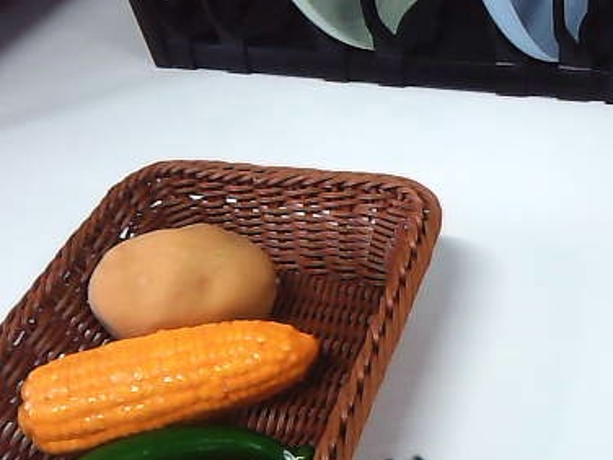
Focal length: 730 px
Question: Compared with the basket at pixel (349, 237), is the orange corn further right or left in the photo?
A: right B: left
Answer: B

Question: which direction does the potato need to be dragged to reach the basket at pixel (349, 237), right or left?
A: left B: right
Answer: B

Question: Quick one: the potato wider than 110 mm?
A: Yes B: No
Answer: B

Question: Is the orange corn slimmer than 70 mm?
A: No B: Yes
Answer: B

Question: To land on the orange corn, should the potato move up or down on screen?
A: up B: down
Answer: B

